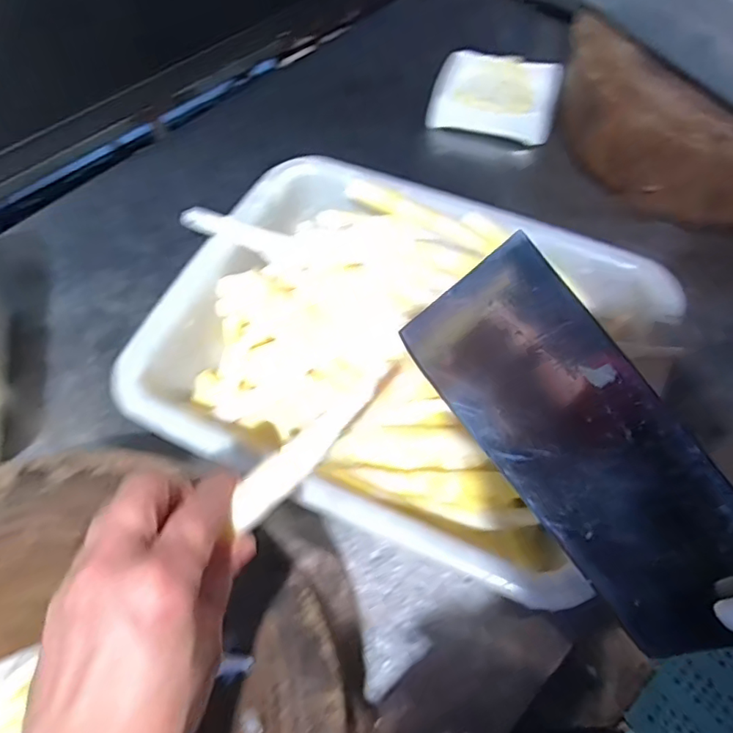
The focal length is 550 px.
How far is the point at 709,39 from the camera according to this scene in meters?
0.545

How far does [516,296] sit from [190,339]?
1.066ft

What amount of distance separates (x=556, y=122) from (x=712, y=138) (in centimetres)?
21.4

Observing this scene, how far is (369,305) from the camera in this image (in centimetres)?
46.9

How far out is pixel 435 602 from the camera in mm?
474

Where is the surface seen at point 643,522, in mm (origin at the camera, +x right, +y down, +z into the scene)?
(147, 83, 292)

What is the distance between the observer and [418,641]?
0.462 m

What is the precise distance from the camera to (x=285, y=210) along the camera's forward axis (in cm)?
55.9

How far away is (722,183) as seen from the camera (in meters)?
0.586

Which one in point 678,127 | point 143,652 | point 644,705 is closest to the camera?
point 143,652

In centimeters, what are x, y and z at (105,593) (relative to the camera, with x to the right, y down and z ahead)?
(-9.8, 8.5, 20.8)

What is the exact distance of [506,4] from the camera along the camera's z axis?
0.992 m

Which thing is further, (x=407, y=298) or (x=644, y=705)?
(x=644, y=705)

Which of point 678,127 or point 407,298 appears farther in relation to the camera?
point 678,127

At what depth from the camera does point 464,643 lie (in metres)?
0.462

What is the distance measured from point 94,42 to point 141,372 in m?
1.674

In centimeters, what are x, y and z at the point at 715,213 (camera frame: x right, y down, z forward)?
(39.0, -17.1, 61.7)

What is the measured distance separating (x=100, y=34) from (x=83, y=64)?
104mm

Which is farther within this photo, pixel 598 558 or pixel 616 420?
pixel 598 558

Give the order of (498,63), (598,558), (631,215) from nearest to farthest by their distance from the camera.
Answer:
(598,558) < (631,215) < (498,63)

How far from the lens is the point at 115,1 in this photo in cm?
160.2

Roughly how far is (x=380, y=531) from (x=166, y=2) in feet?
5.926

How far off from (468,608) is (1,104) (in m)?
1.973
